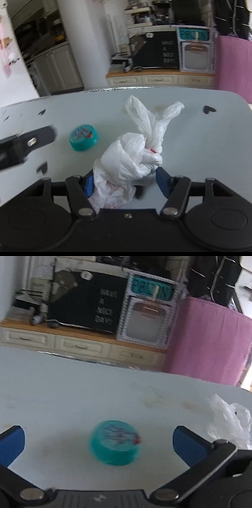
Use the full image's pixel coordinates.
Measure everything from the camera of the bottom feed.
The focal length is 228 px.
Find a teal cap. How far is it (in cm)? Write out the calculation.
Location: (115, 442)
Edge pixels: (91, 438), (139, 447)
Apparent span = sqrt((139 - 91)^2 + (447 - 438)^2) = 49 px
Physical span ≈ 4.7 cm
Distance = focal length * physical span / apparent span = 228 * 4.7 / 49 = 21.9 cm
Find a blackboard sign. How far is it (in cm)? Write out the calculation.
Location: (88, 302)
Edge pixels: (62, 295), (122, 306)
Apparent span = sqrt((122 - 62)^2 + (306 - 295)^2) = 61 px
Physical span ≈ 51.0 cm
Distance = focal length * physical span / apparent span = 228 * 51.0 / 61 = 190.6 cm
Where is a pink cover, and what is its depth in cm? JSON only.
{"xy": [209, 341], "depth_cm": 164.3}
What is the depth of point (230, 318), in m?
1.570
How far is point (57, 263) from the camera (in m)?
1.673
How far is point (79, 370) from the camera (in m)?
0.342
